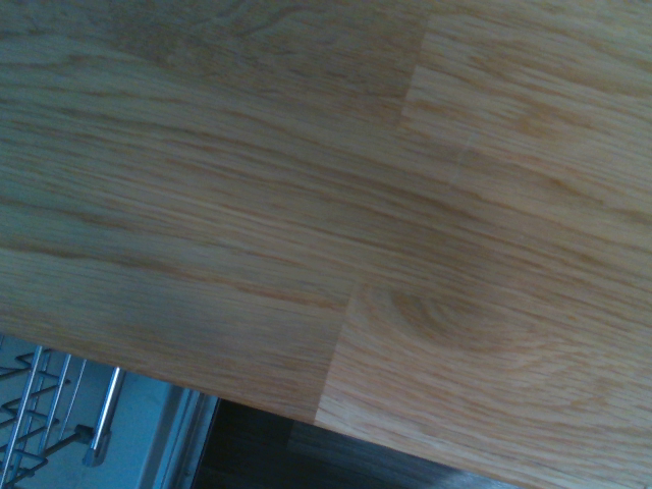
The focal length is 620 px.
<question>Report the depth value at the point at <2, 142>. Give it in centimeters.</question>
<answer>20.5 centimetres</answer>
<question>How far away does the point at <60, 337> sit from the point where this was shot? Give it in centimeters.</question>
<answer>20.5 centimetres</answer>
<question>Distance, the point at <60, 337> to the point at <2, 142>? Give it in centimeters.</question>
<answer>6.7 centimetres</answer>
